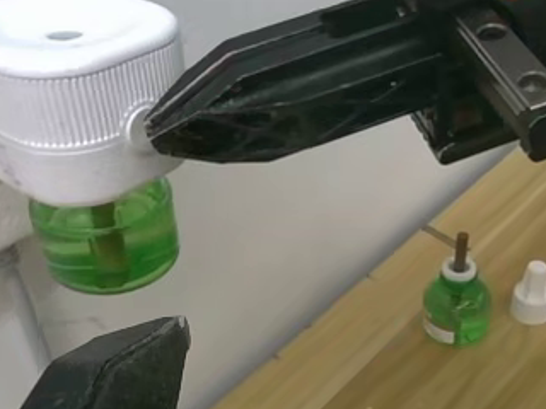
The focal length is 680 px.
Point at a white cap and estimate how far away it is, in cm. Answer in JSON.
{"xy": [531, 302], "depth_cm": 42.8}
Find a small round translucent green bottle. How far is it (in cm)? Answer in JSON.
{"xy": [111, 247], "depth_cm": 19.9}
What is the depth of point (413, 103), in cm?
16.9
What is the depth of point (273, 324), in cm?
43.4
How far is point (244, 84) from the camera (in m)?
0.16
